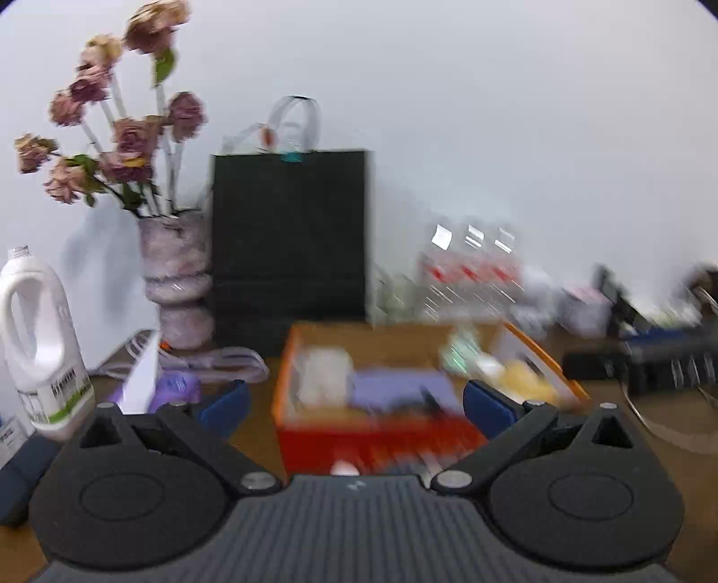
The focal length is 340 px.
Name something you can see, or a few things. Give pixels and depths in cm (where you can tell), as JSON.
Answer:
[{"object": "orange-edged cardboard box", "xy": [287, 359], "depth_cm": 38.5}, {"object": "white detergent bottle", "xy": [41, 341]}, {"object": "purple cloth", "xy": [395, 386], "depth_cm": 44.0}, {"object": "yellow plush toy", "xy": [525, 381], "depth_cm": 36.2}, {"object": "purple cable", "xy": [225, 359]}, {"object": "black paper bag", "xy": [287, 242], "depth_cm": 49.5}]

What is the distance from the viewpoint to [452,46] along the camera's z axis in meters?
0.490

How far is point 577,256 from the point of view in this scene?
0.641m

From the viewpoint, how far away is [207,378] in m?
0.451

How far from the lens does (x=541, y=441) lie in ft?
0.247

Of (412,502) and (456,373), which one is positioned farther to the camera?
(456,373)

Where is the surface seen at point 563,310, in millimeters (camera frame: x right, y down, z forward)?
(457, 21, 648)

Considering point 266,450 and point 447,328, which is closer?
point 266,450

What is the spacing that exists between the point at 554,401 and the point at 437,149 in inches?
18.40

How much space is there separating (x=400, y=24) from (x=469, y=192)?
0.363 metres

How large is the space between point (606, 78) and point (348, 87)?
626 millimetres

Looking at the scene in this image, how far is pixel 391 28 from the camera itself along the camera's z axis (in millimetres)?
475

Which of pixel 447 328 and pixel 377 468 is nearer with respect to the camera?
pixel 377 468

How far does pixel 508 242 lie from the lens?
0.596 m

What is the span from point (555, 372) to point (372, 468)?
24.9 cm

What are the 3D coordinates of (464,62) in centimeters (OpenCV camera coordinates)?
(20.4, -45.8, 50.2)

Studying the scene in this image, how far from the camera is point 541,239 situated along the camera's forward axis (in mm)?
625

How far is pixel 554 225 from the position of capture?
615 millimetres
